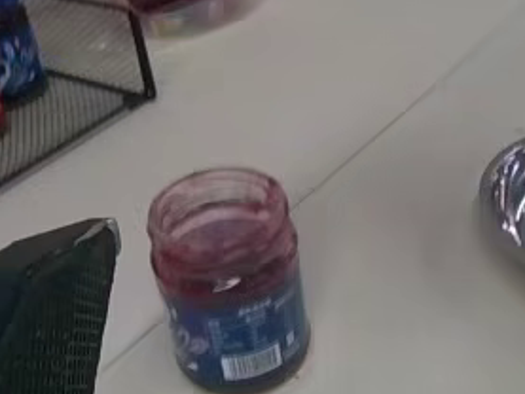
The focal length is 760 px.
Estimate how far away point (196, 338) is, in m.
0.288
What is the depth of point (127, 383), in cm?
31.7
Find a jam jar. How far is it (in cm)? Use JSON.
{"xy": [224, 239], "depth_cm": 27.0}
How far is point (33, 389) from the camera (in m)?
0.071
